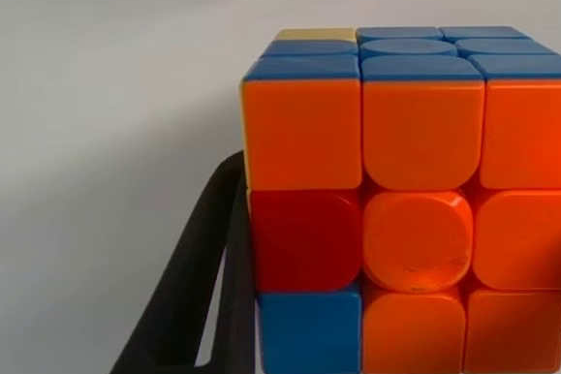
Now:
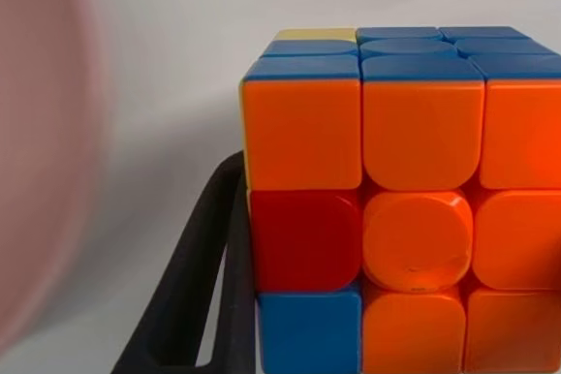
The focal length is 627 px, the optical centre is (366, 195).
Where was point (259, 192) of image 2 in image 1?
on the gripper
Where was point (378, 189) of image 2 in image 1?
moved
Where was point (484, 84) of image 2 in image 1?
moved
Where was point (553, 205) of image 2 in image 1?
moved
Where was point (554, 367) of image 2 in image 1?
on the gripper
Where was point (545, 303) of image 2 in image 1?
on the gripper
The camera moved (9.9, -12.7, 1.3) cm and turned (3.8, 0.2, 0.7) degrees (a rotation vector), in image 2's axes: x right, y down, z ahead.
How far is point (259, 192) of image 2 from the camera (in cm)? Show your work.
Same point in image 1: it moves with the camera, so can't triangulate
Estimated depth: about 11.0 cm
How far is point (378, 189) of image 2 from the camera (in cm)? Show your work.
Same point in image 1: it moved, so can't triangulate
Estimated depth: about 11.2 cm
